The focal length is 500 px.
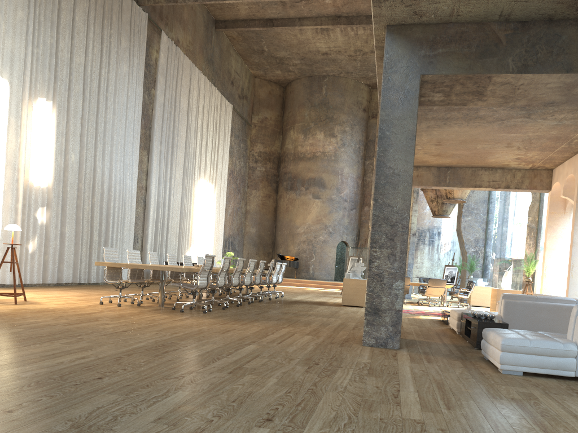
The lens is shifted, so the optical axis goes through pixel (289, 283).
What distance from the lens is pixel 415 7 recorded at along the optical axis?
5.48 m

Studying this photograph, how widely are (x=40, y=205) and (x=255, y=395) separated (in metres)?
10.5

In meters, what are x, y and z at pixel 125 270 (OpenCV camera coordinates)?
(-5.21, -0.42, 15.76)

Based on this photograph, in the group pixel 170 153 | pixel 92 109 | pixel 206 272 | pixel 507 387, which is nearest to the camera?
pixel 507 387

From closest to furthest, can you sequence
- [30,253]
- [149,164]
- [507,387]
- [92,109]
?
[507,387] → [30,253] → [92,109] → [149,164]

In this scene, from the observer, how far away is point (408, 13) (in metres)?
5.61

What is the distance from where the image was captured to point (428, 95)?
21.3ft

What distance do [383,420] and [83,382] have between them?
2.01 m

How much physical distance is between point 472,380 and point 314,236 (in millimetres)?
23304

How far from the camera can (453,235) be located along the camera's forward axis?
2682cm

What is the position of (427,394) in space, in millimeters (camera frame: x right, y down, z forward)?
(1042, 838, 3744)

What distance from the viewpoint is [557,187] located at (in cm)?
1252

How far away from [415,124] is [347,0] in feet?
54.3

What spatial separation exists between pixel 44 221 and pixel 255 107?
62.2 ft

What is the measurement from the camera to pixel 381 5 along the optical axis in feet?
18.0

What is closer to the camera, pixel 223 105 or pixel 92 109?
pixel 92 109

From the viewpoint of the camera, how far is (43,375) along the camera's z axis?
11.5 ft

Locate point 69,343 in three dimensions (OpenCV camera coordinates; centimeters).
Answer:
(-213, 58, 480)

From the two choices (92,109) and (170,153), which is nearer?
(92,109)

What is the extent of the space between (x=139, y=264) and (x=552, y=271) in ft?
33.6

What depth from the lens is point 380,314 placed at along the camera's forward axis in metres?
5.97

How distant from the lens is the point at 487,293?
1717 centimetres

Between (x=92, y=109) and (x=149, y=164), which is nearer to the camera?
(x=92, y=109)
